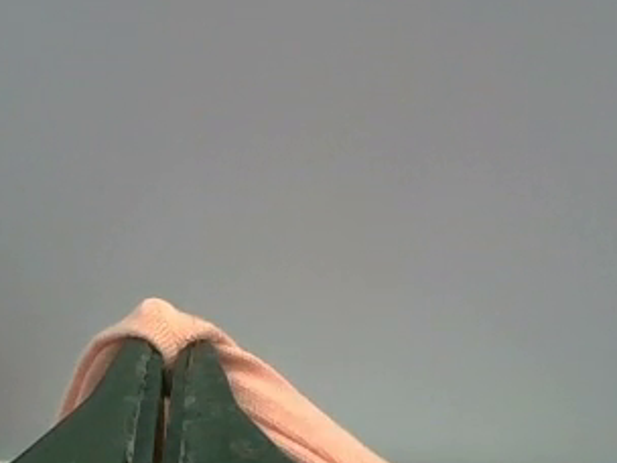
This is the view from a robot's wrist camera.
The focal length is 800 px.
The camera sees the spot at (390, 348) at a depth of 82 cm.
The depth of the spot at (3, 397) is 77 cm.
Of the spot at (80, 230) and the spot at (443, 360), the more remote from the camera is the spot at (443, 360).
distance from the spot at (364, 41) to the spot at (80, 230) is roughly 28 cm
In the real scene, the spot at (443, 360) and the spot at (41, 334) are separated by 41 cm, point to point.
